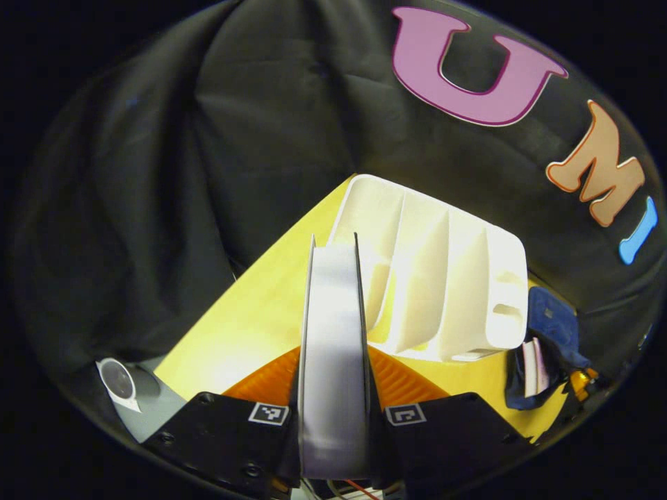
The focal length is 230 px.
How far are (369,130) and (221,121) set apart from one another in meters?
0.323

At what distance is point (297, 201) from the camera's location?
1.992 ft

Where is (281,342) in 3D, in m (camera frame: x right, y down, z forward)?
(-0.073, 0.146, 0.280)

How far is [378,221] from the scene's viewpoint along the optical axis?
371 millimetres

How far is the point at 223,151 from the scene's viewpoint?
1.353 ft

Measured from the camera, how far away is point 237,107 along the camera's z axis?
1.102 ft

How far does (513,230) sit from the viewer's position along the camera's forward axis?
0.422m

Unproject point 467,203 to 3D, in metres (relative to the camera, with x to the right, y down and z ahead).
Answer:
(0.314, -0.125, 0.446)

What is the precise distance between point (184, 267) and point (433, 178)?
2.385ft

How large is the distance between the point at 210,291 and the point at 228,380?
1.768ft

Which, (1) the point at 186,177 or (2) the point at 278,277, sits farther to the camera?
(1) the point at 186,177

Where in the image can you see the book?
(334, 360)

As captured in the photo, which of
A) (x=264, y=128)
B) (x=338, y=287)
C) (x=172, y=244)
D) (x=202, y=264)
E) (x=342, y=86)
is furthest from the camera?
(x=202, y=264)

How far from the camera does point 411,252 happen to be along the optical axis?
40.8 centimetres

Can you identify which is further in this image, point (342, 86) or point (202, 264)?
point (202, 264)

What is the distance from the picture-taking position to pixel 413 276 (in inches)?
16.06

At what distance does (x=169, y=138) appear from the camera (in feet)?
0.987

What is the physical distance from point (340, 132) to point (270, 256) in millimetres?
367

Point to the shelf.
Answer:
(441, 278)
